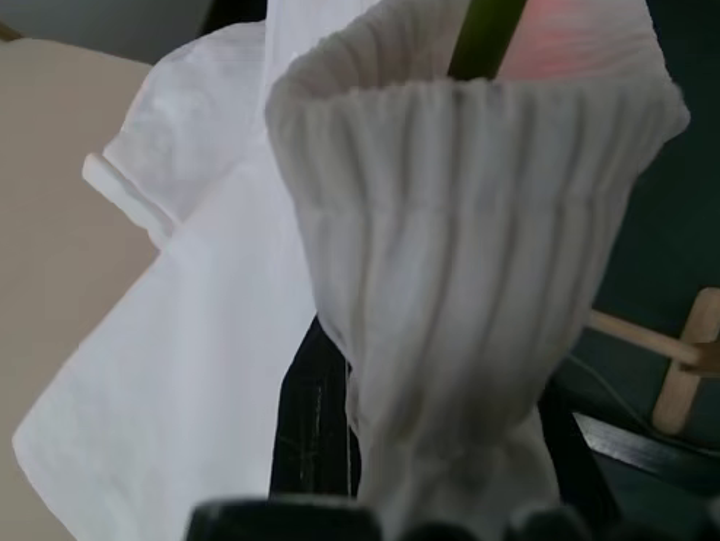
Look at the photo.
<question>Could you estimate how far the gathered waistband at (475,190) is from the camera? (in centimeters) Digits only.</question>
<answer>7.4</answer>
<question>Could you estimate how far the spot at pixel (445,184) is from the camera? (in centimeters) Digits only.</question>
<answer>7.3</answer>
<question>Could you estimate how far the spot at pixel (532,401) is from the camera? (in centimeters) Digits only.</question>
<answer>7.4</answer>
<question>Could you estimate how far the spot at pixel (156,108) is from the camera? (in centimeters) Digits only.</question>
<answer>30.9</answer>
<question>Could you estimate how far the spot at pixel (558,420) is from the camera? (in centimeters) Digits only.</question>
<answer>7.4</answer>
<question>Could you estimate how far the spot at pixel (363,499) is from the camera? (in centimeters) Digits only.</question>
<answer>6.7</answer>
